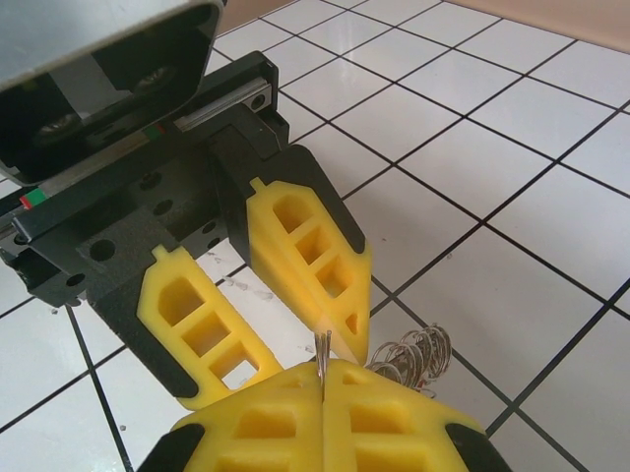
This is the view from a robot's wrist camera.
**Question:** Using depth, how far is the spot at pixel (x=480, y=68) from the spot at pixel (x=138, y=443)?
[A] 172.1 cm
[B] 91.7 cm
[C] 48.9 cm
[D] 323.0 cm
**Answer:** C

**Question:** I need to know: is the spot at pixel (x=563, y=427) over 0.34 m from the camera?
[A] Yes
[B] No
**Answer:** B

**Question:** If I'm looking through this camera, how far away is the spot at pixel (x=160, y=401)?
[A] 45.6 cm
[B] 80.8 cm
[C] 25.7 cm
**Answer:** C

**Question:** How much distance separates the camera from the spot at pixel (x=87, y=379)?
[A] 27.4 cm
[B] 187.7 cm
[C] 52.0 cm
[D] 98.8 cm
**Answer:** A

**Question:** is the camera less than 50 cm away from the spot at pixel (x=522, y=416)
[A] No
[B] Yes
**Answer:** B

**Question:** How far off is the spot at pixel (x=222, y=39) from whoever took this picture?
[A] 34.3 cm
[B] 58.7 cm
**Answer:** B

